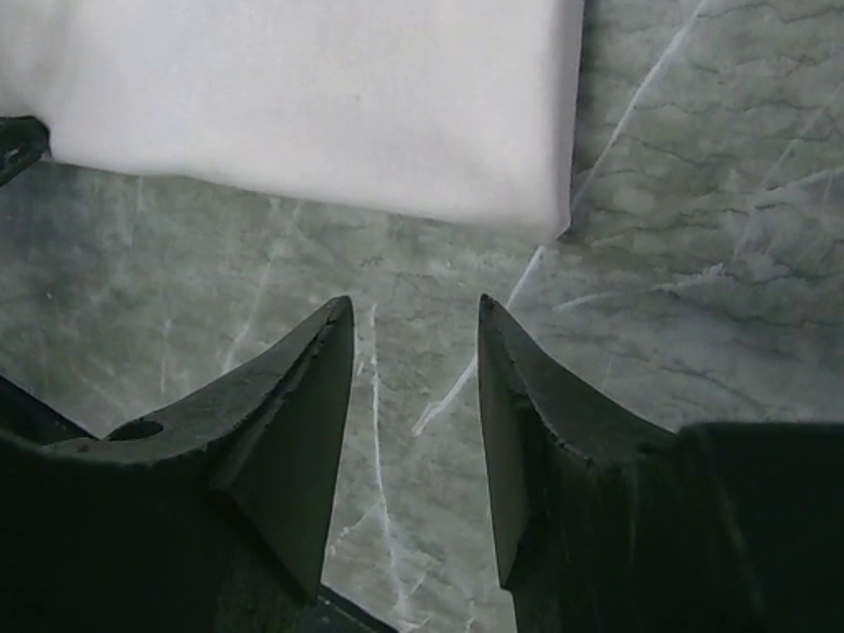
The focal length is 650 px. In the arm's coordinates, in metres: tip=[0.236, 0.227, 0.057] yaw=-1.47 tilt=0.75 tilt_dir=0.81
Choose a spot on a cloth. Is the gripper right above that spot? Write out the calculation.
Cloth: pixel (336, 23)
Going straight down, the gripper lands at: (502, 254)
Gap right in the image ≈ -0.046 m
Gap up in the image ≈ 0.063 m
Image right, in the arm's axes = (cos(yaw), sin(yaw)) = (cos(-1.47), sin(-1.47)) = (0.101, -0.995)
Image up, in the arm's axes = (-sin(yaw), cos(yaw)) = (0.995, 0.101)
Move = gap right × image right + gap up × image up = -0.046 × (0.101, -0.995) + 0.063 × (0.995, 0.101) = (0.058, 0.052) m
Target = tip + move = (0.236, 0.227) + (0.058, 0.052) = (0.294, 0.279) m
Distance to move = √(0.058² + 0.052²) = 0.078 m
Lined up (within 0.02 m)? 0.078 ≥ 0.02, so no
